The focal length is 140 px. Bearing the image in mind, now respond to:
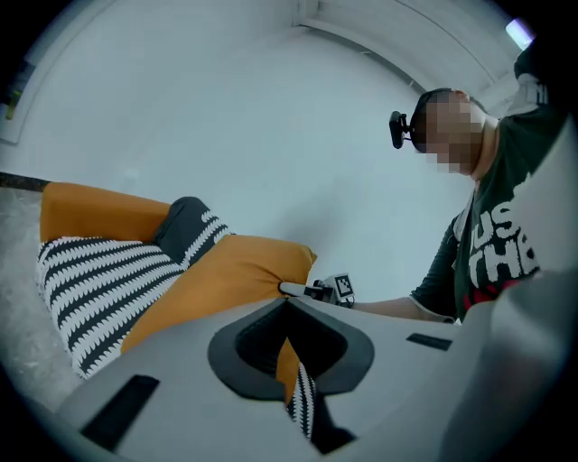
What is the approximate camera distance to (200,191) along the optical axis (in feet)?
2.25

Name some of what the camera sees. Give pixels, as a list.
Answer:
- cushion [226,270]

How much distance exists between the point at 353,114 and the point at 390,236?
0.83 m

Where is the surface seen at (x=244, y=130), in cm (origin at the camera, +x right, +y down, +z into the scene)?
(-25.6, -59.0, 67.4)

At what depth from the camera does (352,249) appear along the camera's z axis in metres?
0.72

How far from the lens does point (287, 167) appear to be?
695mm

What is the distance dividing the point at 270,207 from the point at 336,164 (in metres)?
0.44

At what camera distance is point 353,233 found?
2.352 feet

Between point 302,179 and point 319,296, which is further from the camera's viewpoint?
point 302,179

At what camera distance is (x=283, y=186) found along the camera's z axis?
700mm

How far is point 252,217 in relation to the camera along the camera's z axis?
2.298 feet

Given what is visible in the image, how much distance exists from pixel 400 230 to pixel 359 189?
15.03 inches

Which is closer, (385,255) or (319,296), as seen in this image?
(319,296)

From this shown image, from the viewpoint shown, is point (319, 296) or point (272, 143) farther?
point (272, 143)

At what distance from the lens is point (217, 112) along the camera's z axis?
65.6 cm

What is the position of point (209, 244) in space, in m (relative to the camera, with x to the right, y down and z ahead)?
(-0.372, 0.068, 0.596)

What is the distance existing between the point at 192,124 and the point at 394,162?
1340mm

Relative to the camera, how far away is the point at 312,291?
30.5 cm
